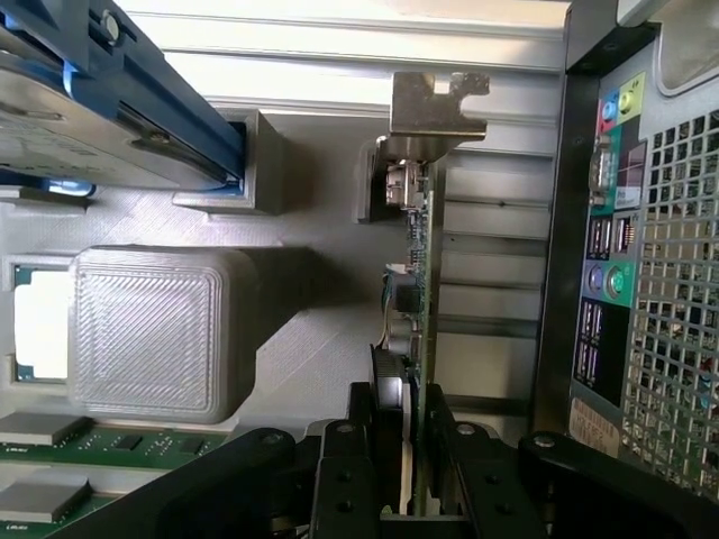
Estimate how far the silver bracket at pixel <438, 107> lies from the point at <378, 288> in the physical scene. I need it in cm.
Approx. 11.6 centimetres.
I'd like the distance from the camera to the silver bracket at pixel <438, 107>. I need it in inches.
Approx. 4.1 inches.
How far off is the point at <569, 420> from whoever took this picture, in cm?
Approx. 19.8 centimetres.
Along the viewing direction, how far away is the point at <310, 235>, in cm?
Approx. 20.9 centimetres.
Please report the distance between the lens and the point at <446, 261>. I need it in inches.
Approx. 8.5 inches.
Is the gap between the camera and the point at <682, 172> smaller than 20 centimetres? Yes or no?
Yes.
